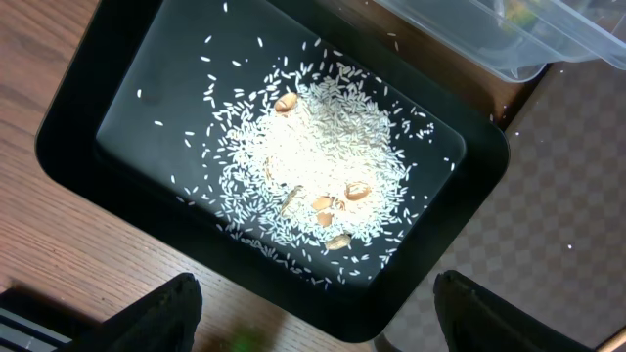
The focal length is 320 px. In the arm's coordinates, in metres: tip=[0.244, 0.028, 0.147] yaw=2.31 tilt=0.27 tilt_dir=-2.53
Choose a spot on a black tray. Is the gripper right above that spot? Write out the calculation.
Black tray: pixel (113, 160)
Where the gripper would land: (307, 184)
Error right in the picture ≈ -0.149 m
Error up in the picture ≈ 0.017 m
Picture right, in the arm's axes = (cos(yaw), sin(yaw)) = (cos(2.31), sin(2.31)) = (-0.674, 0.739)
Picture up, in the arm's axes = (-sin(yaw), cos(yaw)) = (-0.739, -0.674)
Move = error right × picture right + error up × picture up = -0.149 × (-0.674, 0.739) + 0.017 × (-0.739, -0.674) = (0.088, -0.122) m
Goal = tip + move = (0.244, 0.028) + (0.088, -0.122) = (0.332, -0.094) m
Distance to move = √(0.088² + (-0.122)²) = 0.150 m
Lined up (within 0.02 m)? 0.150 ≥ 0.02, so no
